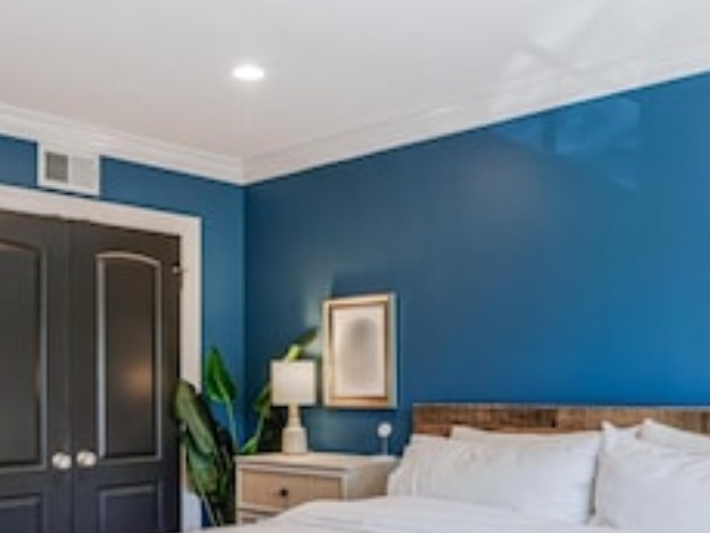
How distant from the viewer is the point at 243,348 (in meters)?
5.22

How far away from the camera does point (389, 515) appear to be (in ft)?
9.55

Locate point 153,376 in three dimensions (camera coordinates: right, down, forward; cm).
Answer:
(-104, 59, 477)

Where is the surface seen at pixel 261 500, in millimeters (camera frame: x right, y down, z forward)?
(-437, 1126, 4233)

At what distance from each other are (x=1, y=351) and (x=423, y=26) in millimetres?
2409

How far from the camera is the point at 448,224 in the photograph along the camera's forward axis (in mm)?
4224

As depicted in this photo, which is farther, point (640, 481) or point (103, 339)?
point (103, 339)

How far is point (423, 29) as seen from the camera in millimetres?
3333

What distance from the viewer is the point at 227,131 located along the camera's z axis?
465 centimetres

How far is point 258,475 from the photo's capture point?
426cm

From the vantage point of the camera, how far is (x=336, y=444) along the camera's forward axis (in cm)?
470

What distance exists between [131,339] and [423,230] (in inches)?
62.9

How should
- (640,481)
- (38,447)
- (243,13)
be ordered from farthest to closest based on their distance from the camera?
(38,447), (243,13), (640,481)

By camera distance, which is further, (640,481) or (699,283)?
(699,283)

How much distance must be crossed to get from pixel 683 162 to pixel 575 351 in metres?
0.85

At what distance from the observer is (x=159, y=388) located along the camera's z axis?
4792mm

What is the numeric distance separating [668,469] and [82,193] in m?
3.11

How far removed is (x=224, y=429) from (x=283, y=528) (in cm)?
214

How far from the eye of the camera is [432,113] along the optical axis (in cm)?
425

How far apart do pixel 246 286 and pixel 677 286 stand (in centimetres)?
265

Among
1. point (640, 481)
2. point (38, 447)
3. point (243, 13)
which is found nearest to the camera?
point (640, 481)

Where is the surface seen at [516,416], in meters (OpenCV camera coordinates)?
(0.69, 0.64, 3.71)

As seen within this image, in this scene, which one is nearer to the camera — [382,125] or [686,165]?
[686,165]
